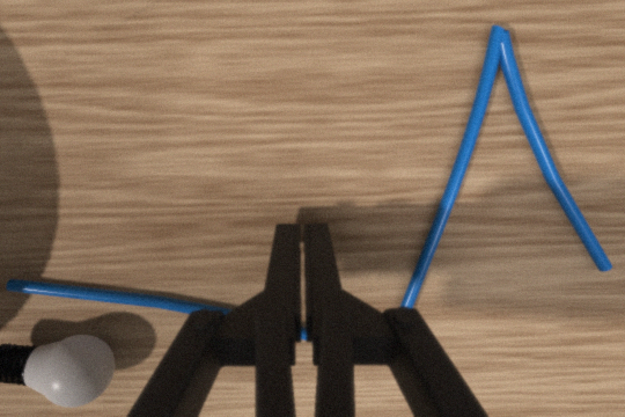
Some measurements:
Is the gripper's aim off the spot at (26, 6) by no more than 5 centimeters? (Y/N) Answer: N.
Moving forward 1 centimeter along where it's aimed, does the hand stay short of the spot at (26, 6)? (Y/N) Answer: Y.
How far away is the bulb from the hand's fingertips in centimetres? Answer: 8.2 centimeters.
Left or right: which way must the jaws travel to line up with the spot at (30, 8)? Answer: Left.
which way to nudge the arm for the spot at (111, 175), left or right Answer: Left.
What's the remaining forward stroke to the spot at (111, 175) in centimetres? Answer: 1.3 centimeters.
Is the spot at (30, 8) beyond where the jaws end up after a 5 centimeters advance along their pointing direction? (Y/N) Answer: N.
